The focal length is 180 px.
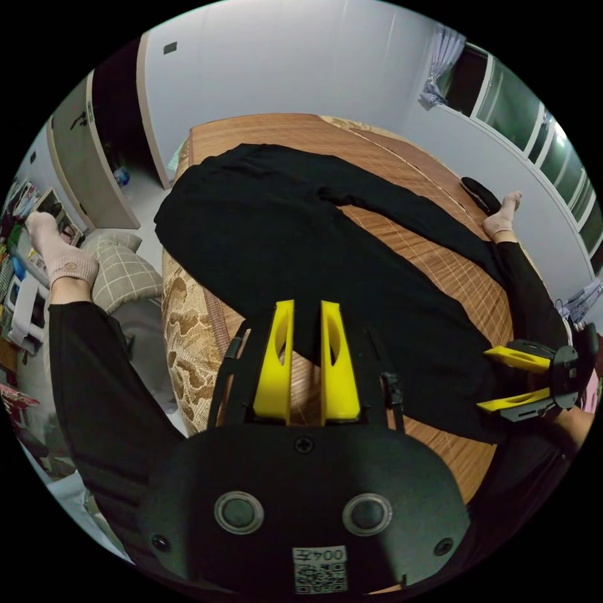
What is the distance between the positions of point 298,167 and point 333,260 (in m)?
0.342

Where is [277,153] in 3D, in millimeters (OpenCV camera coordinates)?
(-80, -488, 436)

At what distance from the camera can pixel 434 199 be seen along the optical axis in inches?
19.06

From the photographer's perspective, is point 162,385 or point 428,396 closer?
point 428,396

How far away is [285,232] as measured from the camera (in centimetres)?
27.9

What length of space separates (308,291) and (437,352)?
0.224 metres

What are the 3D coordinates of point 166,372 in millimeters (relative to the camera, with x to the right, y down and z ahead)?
(-541, 259, 548)

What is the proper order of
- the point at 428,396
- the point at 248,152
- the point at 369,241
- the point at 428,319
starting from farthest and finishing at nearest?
the point at 248,152 > the point at 369,241 > the point at 428,319 > the point at 428,396

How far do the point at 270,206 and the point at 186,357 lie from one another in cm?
29.2

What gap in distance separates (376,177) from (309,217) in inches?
14.40

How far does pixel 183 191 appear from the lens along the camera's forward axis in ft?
1.045

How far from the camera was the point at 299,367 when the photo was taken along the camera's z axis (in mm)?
203

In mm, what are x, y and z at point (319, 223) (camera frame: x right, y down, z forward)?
(29, -149, 297)

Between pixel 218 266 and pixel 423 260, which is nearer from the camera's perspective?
pixel 218 266

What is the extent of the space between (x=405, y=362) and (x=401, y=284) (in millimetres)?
128

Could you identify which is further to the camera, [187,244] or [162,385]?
[162,385]

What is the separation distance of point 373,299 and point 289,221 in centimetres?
19.3

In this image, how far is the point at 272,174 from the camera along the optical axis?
14.23 inches

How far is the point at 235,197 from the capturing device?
1.012ft

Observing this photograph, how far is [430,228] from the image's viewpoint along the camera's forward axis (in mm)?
372

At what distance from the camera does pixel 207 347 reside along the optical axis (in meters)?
0.199

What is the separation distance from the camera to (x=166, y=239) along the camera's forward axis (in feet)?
0.908

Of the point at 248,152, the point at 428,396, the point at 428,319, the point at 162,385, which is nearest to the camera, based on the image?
the point at 428,396
